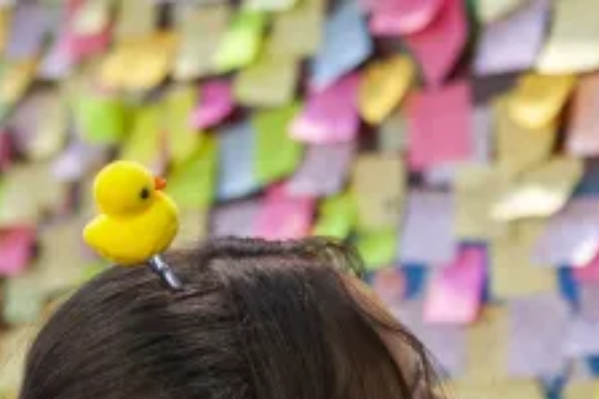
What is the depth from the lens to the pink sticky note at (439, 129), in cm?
177.5
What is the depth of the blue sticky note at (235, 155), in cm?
203.1
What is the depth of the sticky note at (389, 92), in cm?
182.3
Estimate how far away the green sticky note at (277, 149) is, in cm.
197.6
